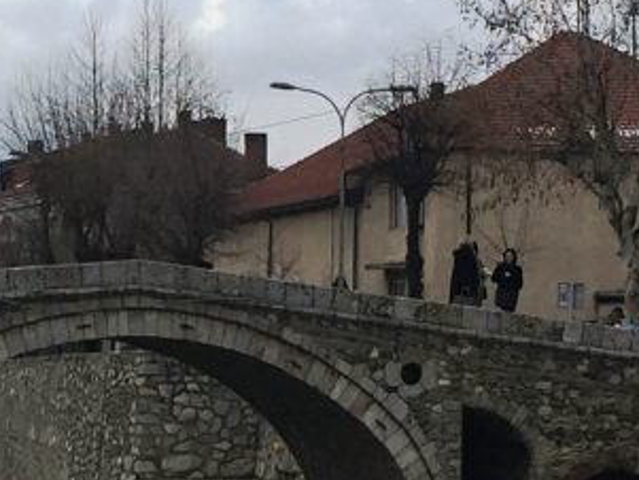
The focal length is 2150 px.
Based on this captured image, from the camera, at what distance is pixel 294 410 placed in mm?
29439

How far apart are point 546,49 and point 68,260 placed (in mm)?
12315

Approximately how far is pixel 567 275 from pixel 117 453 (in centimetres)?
1048

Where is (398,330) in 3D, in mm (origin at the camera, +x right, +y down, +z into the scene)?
(1001, 1163, 27882)

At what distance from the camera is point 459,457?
2811 cm

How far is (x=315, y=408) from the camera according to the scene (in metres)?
28.7

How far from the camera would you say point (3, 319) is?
26.0m

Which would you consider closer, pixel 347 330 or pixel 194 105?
pixel 347 330

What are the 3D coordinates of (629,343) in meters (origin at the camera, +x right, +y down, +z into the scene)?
(4.02, 1.36, 28.70)

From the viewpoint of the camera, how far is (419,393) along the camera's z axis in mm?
27996

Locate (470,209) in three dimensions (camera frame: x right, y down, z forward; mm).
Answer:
(2682, -542, 39269)

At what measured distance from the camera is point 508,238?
42823 millimetres

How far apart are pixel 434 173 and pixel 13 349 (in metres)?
13.8

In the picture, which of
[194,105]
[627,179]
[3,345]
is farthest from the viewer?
[194,105]

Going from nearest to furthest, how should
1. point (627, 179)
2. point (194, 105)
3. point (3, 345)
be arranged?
1. point (3, 345)
2. point (627, 179)
3. point (194, 105)

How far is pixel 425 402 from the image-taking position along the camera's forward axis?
2803 cm

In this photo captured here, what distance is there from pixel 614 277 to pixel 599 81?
9350mm

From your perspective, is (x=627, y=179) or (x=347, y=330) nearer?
(x=347, y=330)

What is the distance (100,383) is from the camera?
38.8 m

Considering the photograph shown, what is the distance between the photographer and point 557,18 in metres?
36.3

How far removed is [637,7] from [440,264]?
8788 millimetres

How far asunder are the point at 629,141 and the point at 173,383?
947 cm

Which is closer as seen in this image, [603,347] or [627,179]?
[603,347]
